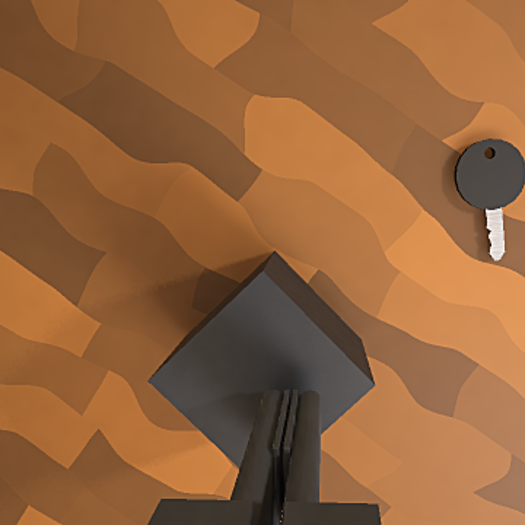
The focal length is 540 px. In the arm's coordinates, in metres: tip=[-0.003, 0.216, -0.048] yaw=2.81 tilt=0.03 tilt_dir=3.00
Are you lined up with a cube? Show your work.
Cube: at (263, 358)
Going straight down, the gripper lands at: (292, 416)
Offset right in the picture ~ -0.008 m
Offset up in the picture ~ 0.018 m
Picture right, in the arm's axes = (cos(yaw), sin(yaw)) = (cos(2.81), sin(2.81)) = (-0.946, 0.326)
Picture up, in the arm's axes = (-sin(yaw), cos(yaw)) = (-0.326, -0.946)
Move = offset right * picture right + offset up * picture up = -0.008 * (-0.946, 0.326) + 0.018 * (-0.326, -0.946) = (0.002, -0.020) m
Target = tip + move = (-0.003, 0.216) + (0.002, -0.020) = (-0.001, 0.196) m
Length of the move = sqrt(0.002**2 + (-0.020)**2) = 0.02010 m
Lined up (within 0.02 m)? 0.02010 >= 0.02, so no
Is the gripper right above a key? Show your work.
Key: at (490, 184)
Going straight down, the gripper lands at: (292, 416)
Offset right in the picture ~ 0.070 m
Offset up in the picture ~ 0.070 m
Picture right, in the arm's axes = (cos(yaw), sin(yaw)) = (cos(2.81), sin(2.81)) = (-0.946, 0.326)
Picture up, in the arm's axes = (-sin(yaw), cos(yaw)) = (-0.326, -0.946)
Move = offset right * picture right + offset up * picture up = 0.070 * (-0.946, 0.326) + 0.070 * (-0.326, -0.946) = (-0.089, -0.043) m
Target = tip + move = (-0.003, 0.216) + (-0.089, -0.043) = (-0.092, 0.173) m
Length of the move = sqrt((-0.089)**2 + (-0.043)**2) = 0.099 m
Lined up (within 0.02 m)? 0.099 >= 0.02, so no
